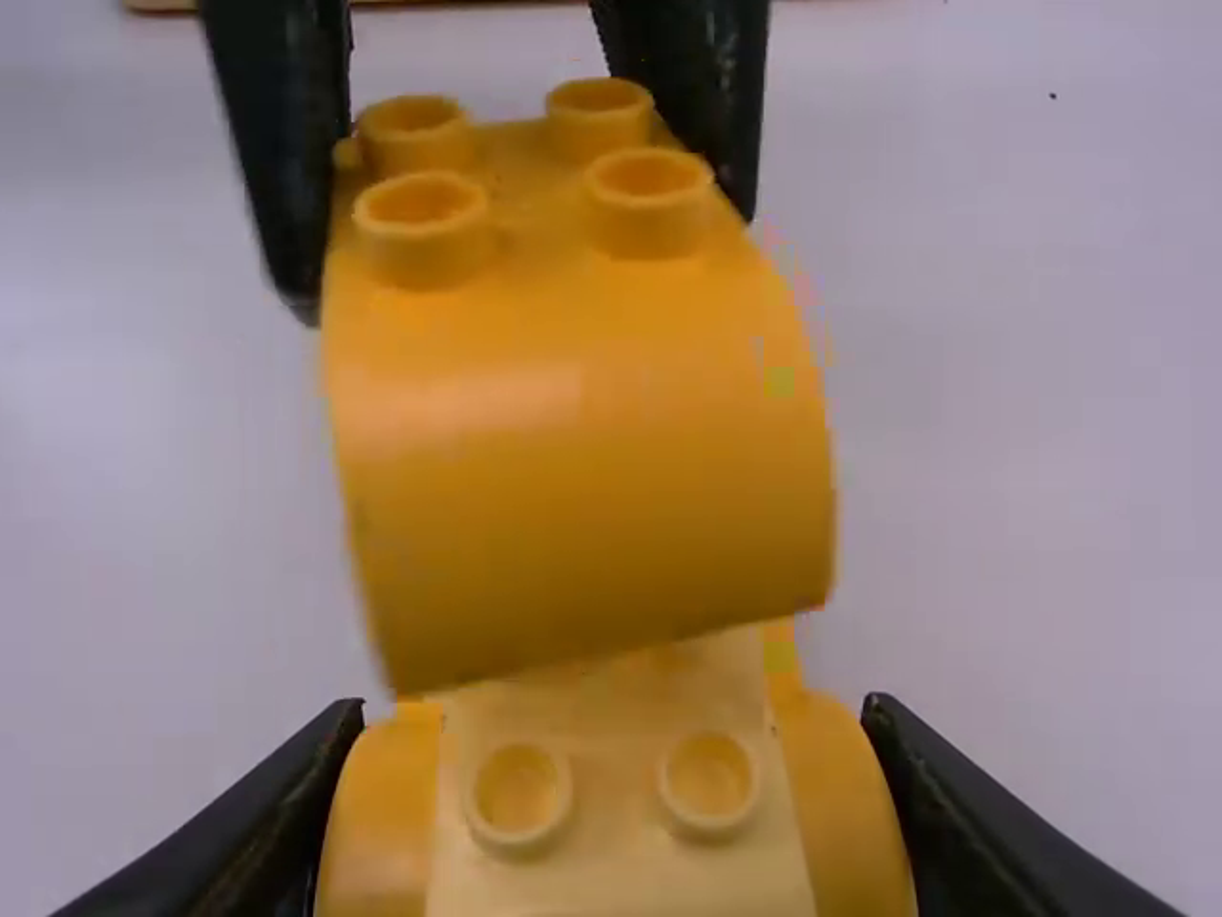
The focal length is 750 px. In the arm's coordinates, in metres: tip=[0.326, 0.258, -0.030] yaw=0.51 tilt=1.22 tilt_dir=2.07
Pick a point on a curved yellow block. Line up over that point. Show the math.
Curved yellow block: pixel (575, 480)
Where the gripper would land: (618, 742)
Offset right in the picture ≈ -0.004 m
Offset up in the picture ≈ -0.006 m, ignoring height (the point only appears above the landing spot because of the viewpoint)
Picture right, in the arm's axes = (cos(yaw), sin(yaw)) = (cos(0.51), sin(0.51)) = (0.873, 0.488)
Picture up, in the arm's axes = (-sin(yaw), cos(yaw)) = (-0.488, 0.873)
Move = offset right × picture right + offset up × picture up = -0.004 × (0.873, 0.488) + (-0.006) × (-0.488, 0.873) = (-0.001, -0.007) m
Goal = tip + move = (0.326, 0.258) + (-0.001, -0.007) = (0.325, 0.251) m
Length of the move = √((-0.001)² + (-0.007)²) = 0.007 m
Lined up already (within 0.02 m)? 0.007 < 0.02, so yes
